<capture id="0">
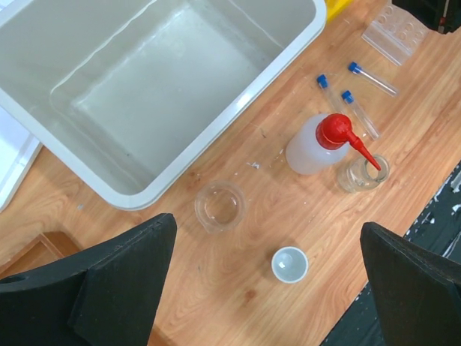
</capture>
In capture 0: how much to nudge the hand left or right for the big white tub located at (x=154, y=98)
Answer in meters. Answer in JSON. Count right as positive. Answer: {"right_m": -0.157}
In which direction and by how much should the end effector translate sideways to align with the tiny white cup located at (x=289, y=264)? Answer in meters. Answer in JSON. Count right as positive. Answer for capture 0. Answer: {"right_m": 0.026}
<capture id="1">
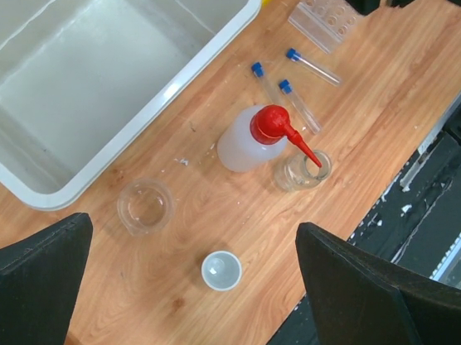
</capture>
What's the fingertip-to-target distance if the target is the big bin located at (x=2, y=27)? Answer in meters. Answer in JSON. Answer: {"result_m": 0.358}
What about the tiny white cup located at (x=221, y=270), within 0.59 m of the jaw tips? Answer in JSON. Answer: {"result": true}
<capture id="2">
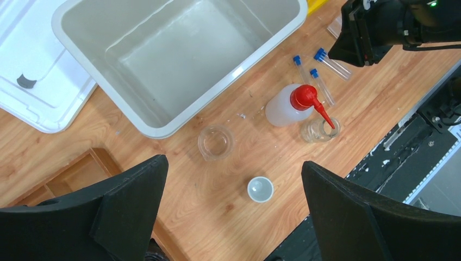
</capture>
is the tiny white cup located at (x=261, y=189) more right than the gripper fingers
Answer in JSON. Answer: {"result": true}
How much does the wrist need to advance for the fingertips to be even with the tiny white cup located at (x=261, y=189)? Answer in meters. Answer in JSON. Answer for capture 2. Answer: {"result_m": 0.110}
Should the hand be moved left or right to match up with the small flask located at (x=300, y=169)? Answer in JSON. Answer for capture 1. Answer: {"result": "right"}
